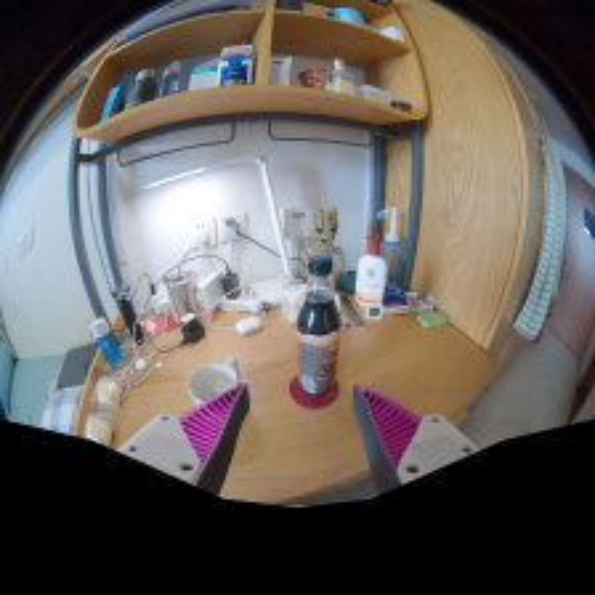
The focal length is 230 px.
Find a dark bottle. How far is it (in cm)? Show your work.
Location: (320, 322)
Edge pixels: (298, 325), (338, 325)
Size in pixels = 338 - 298 = 40 px
Real size ~ 5.4 cm
Depth = focal length * real size / size in pixels = 230 * 5.4 / 40 = 31.1 cm
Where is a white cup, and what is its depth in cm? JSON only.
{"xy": [208, 383], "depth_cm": 36.1}
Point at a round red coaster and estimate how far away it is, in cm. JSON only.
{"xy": [312, 402], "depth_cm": 36.5}
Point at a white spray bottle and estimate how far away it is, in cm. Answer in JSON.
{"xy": [394, 253], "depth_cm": 63.8}
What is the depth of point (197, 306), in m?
0.569
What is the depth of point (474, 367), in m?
0.383
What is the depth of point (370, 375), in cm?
41.2
